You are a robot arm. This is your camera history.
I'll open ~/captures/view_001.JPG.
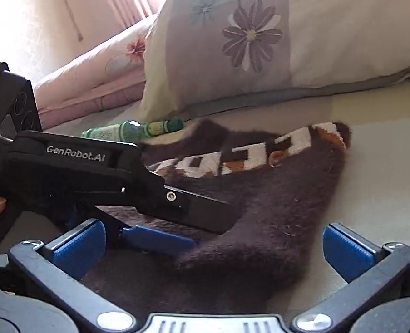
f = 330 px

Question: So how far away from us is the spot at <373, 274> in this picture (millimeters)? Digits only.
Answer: 75

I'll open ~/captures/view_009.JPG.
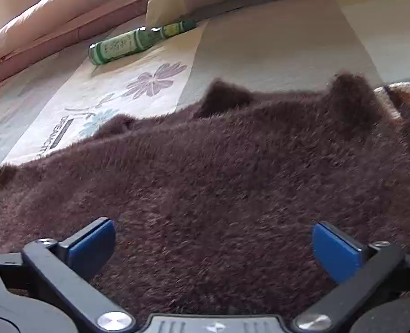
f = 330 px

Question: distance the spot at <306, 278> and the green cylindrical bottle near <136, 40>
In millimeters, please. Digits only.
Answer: 634

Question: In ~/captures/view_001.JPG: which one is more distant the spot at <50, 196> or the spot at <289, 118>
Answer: spot at <289, 118>

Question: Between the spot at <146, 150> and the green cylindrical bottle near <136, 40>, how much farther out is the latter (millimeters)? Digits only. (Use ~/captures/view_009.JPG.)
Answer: 385

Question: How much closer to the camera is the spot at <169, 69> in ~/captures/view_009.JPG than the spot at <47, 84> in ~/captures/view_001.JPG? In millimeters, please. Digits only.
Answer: 619

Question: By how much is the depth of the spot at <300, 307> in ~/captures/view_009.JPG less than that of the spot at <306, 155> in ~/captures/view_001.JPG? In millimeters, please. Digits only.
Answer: 147

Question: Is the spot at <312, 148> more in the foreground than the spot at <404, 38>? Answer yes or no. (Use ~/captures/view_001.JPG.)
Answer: yes

